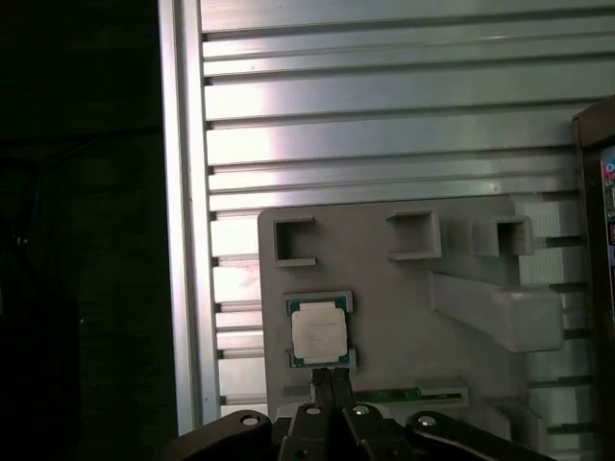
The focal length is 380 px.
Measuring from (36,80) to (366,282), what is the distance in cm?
136.5

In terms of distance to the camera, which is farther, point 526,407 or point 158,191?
point 158,191

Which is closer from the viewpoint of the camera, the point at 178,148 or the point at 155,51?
the point at 178,148

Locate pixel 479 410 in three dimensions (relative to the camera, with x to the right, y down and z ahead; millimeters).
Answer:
(143, 144, 311)

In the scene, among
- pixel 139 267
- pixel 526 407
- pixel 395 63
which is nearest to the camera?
pixel 526 407

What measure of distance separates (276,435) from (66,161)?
1340 mm

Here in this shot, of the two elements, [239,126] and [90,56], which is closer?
[239,126]

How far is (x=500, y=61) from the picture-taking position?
328 mm

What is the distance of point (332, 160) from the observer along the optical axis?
1.085 ft

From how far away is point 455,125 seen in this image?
0.327 metres

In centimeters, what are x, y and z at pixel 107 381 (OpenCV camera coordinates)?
(-61.1, 44.8, 115.7)

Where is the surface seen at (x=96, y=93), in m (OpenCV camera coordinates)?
(-0.656, -0.445, 1.180)

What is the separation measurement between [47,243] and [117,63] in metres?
0.605

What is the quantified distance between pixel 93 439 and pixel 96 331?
32.9 centimetres

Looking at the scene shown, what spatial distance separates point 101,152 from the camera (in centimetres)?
118.0

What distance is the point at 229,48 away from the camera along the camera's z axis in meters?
0.335

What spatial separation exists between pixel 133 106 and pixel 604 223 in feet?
4.041

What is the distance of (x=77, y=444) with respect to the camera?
1.158 m

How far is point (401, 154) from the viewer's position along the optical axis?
0.328 meters

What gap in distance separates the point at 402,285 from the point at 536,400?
152mm

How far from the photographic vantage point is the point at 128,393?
115.5cm

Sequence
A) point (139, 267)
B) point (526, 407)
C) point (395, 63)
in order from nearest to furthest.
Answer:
point (526, 407) → point (395, 63) → point (139, 267)

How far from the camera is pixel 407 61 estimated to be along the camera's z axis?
33.0 cm
